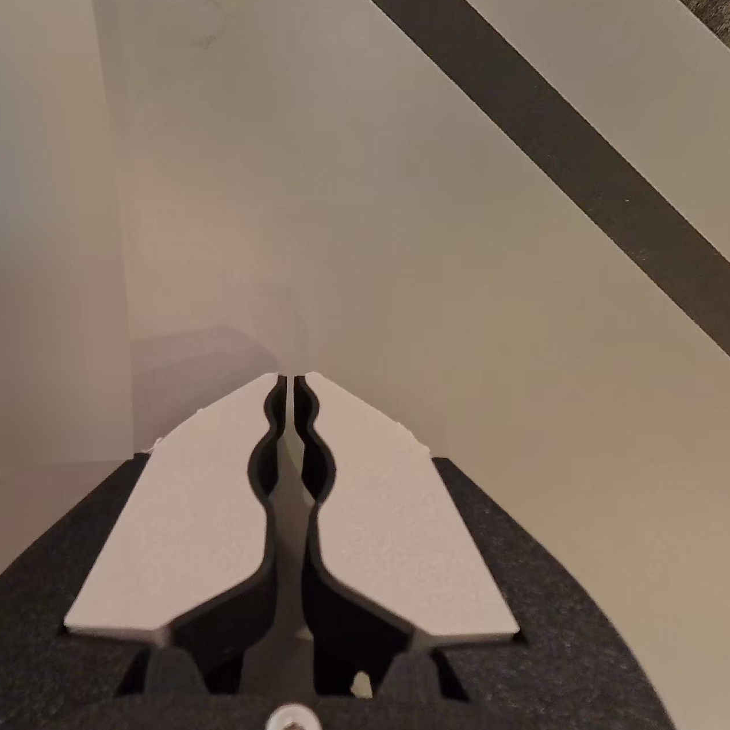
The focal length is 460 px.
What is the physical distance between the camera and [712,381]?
23.2 cm

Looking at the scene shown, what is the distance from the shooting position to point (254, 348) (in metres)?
0.154

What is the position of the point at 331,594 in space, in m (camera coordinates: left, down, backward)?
(0.005, 0.034, -0.065)

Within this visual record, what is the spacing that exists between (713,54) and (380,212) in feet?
0.854

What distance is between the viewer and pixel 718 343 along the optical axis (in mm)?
242

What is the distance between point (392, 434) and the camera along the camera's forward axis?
10.2 cm

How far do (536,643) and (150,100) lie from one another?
0.200 meters

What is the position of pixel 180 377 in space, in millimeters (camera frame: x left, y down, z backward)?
(60, 4, -140)

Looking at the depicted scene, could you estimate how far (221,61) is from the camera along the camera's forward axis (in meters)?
0.190

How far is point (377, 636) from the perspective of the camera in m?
0.063

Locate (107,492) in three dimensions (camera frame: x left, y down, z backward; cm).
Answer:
(4.7, 2.3, -7.6)

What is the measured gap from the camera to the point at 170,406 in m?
0.136

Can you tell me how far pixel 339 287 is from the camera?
0.175m

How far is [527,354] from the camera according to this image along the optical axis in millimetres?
198

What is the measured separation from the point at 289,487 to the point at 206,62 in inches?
6.58

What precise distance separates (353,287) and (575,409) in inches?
3.93

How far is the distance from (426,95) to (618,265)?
11.4 centimetres

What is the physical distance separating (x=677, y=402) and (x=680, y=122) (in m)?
0.162
